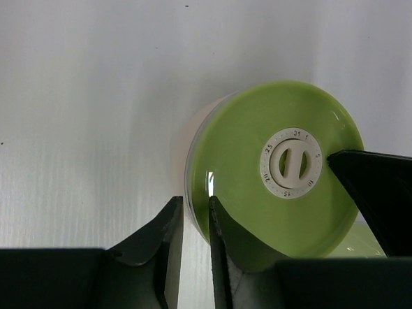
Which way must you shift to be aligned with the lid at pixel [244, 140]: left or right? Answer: right
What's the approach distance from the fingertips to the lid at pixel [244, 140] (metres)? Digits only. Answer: 0.028
